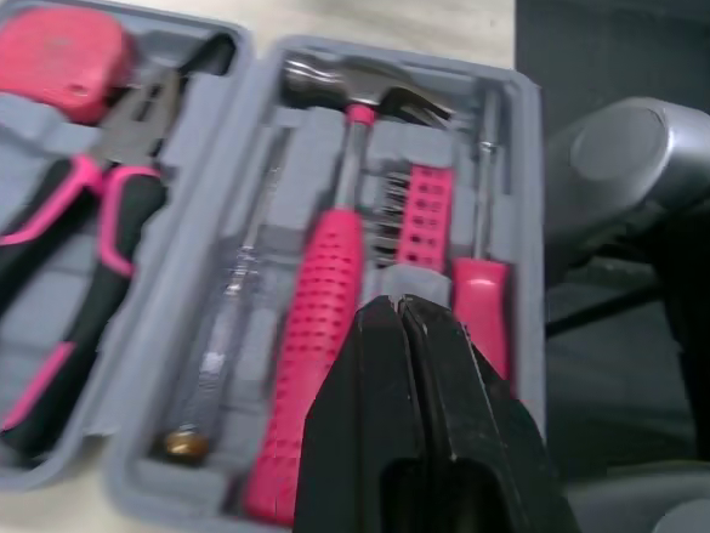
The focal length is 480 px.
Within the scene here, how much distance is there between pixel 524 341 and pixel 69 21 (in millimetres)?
232

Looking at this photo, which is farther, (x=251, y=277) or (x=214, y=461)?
(x=251, y=277)

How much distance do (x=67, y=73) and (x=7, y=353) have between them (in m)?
0.118

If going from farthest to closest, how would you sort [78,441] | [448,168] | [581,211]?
[581,211] → [448,168] → [78,441]

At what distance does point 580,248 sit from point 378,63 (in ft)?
0.719

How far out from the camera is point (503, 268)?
167mm

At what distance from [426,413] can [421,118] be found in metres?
0.169

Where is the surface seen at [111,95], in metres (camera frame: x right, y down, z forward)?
(-0.104, -0.073, 0.202)

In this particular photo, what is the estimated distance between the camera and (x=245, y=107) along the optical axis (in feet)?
0.638

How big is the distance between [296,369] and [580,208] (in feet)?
0.860

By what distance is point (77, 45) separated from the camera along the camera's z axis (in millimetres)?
203

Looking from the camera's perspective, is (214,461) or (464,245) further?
(464,245)

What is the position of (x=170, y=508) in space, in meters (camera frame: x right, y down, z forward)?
(-0.049, 0.064, 0.126)

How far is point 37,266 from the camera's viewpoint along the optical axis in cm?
16.4

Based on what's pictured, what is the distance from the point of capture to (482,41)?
0.848 ft

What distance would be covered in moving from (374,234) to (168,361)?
83 mm

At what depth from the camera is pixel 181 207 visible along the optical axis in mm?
172

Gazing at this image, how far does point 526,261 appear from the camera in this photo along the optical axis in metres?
0.171

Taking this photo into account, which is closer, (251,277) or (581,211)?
(251,277)

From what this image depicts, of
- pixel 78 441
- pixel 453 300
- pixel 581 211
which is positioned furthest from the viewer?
pixel 581 211

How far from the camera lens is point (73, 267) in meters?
0.162

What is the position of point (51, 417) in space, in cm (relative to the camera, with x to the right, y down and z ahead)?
(-8.7, 4.3, 13.6)

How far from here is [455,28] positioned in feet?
0.860
